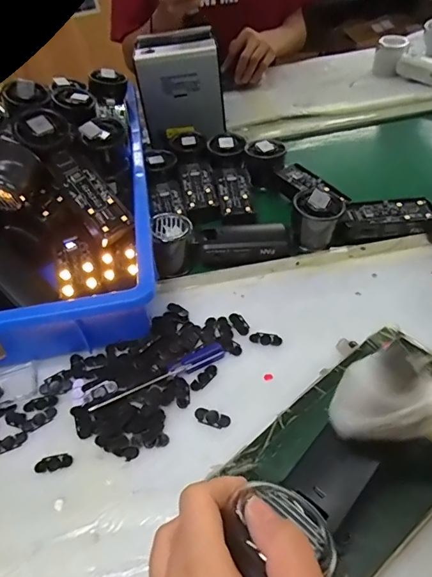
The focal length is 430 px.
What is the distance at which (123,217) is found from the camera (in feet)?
1.54

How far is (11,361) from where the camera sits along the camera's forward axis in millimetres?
414

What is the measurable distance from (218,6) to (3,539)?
3.743ft

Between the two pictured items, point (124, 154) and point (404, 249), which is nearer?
point (404, 249)

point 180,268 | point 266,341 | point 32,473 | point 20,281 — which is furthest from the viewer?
point 180,268

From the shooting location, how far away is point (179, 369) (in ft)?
1.25

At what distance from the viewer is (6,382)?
0.40 m

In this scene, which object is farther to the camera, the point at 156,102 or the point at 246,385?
the point at 156,102

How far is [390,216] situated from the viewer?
495mm

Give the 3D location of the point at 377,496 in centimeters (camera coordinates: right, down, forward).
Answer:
(10.3, 13.3, 27.8)

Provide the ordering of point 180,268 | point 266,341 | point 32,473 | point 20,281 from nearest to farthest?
point 32,473 → point 266,341 → point 20,281 → point 180,268

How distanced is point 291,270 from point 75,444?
27.3 cm

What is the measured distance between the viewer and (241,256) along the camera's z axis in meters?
0.50

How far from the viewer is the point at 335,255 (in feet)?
1.59

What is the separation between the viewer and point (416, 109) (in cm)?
74.1

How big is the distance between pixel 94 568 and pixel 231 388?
0.16 m

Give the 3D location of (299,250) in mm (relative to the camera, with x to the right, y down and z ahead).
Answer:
(98, -45, 510)

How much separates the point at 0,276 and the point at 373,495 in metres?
0.39

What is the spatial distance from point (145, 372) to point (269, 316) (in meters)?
0.13

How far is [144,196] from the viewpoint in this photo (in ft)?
1.57

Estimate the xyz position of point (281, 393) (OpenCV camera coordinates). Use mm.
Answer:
(55, 87, 362)

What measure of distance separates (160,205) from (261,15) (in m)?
0.76

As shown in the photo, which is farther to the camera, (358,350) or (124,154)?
(124,154)
